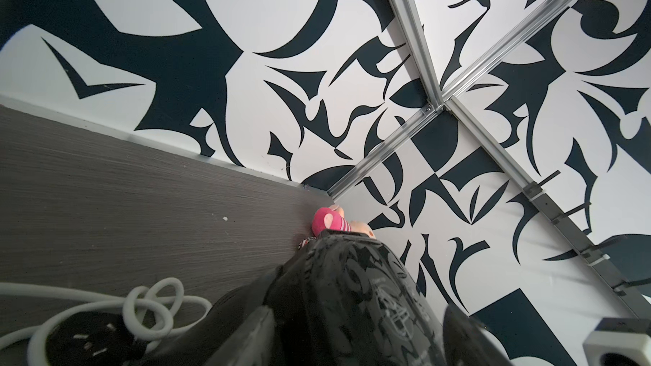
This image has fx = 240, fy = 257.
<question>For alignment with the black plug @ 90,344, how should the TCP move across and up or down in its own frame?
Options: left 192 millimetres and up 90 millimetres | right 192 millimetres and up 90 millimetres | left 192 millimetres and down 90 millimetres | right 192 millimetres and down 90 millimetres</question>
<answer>left 192 millimetres and down 90 millimetres</answer>
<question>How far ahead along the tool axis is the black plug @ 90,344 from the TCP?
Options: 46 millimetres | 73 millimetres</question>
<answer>46 millimetres</answer>
